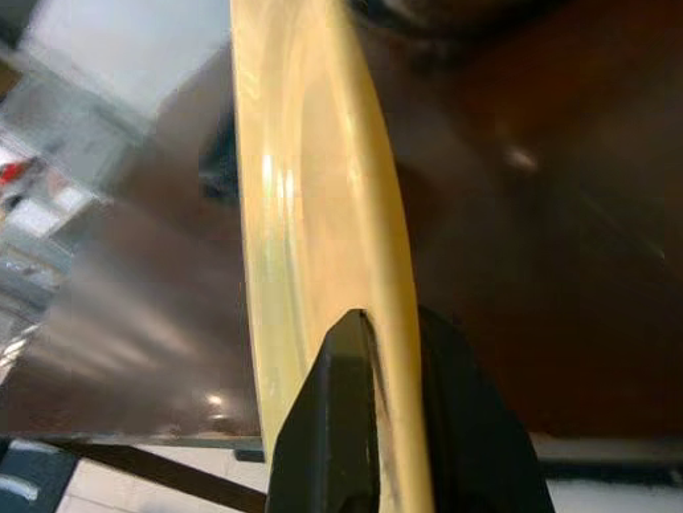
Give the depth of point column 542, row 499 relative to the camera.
0.066 m
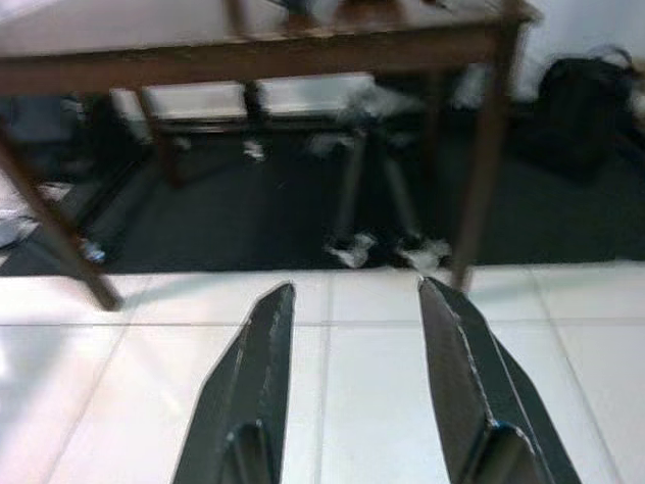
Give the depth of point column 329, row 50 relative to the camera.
0.656 m
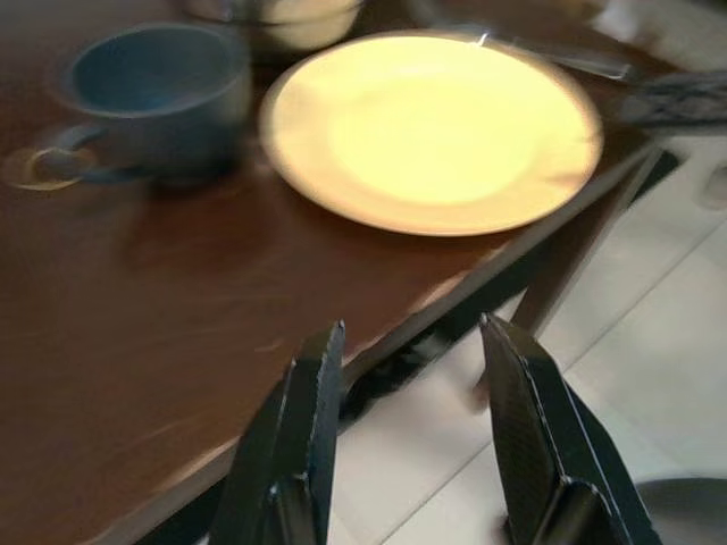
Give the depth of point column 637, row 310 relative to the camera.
1.061 m
